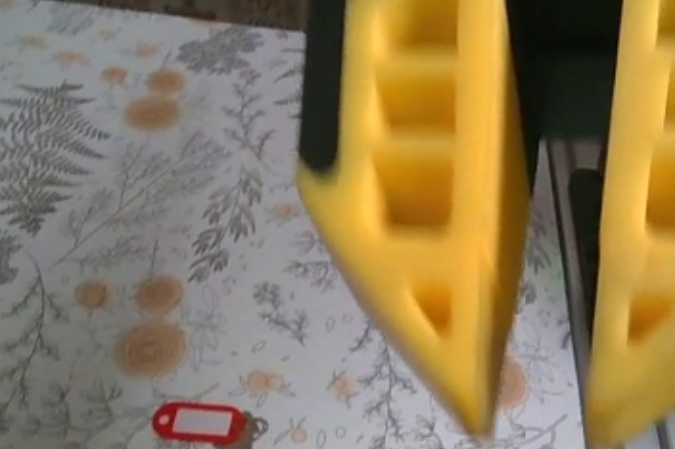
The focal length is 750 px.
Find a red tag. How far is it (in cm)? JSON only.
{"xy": [192, 423], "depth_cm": 40.4}
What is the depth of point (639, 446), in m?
0.440
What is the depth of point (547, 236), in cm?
53.8
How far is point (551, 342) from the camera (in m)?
0.478
